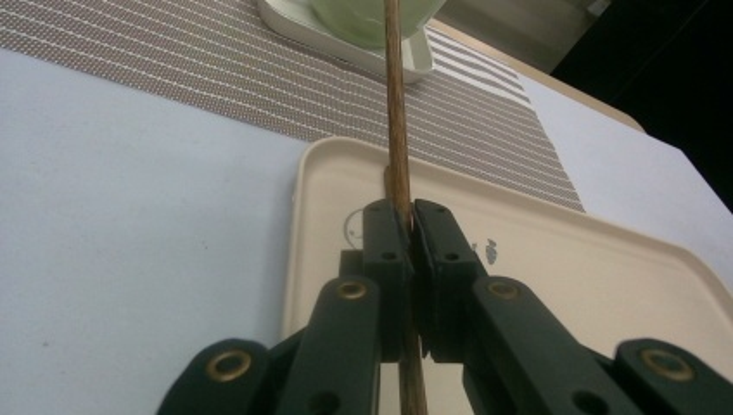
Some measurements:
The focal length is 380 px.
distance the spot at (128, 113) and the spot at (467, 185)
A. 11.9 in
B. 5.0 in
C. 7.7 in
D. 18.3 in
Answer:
C
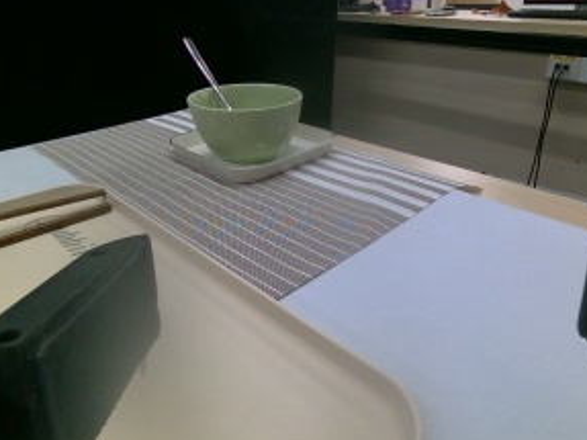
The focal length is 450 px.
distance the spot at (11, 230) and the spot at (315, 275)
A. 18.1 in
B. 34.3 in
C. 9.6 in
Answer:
C
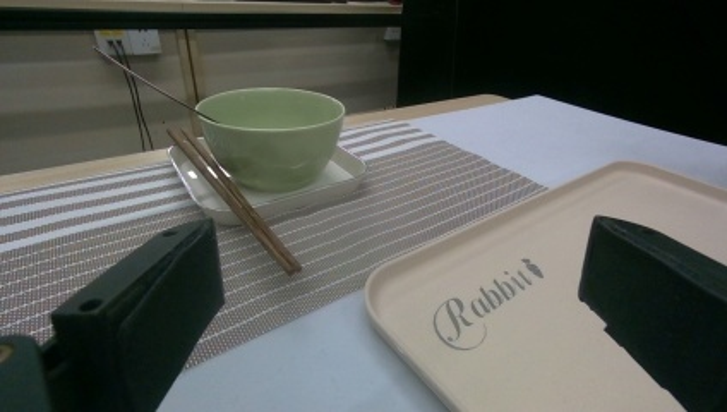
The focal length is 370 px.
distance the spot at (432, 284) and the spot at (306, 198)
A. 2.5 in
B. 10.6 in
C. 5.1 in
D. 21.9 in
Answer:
C
